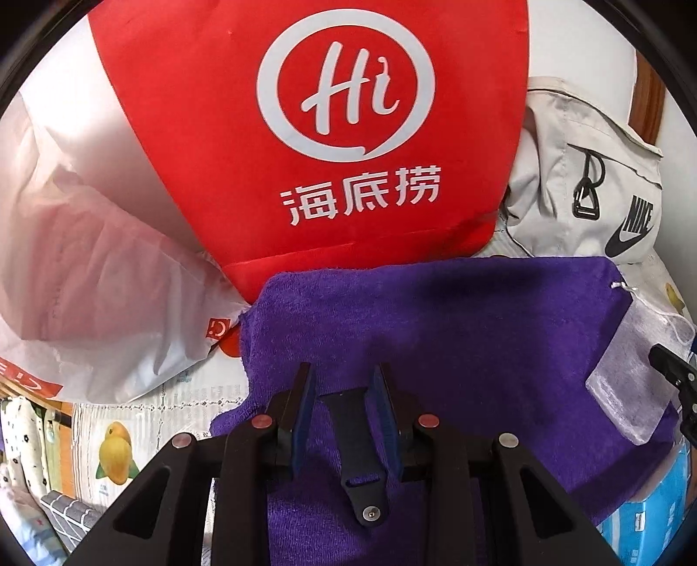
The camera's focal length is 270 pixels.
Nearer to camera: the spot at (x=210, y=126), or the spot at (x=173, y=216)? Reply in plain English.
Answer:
I'd say the spot at (x=210, y=126).
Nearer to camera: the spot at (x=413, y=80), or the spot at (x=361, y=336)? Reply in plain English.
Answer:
I'd say the spot at (x=413, y=80).
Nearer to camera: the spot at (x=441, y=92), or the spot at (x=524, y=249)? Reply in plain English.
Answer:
I'd say the spot at (x=441, y=92).
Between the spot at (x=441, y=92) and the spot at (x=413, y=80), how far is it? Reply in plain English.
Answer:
~1.7 centimeters
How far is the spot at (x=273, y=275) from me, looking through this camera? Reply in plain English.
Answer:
Looks like 19.3 centimeters.
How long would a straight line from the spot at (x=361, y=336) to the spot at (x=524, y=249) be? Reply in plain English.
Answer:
That's roughly 19.0 centimeters.
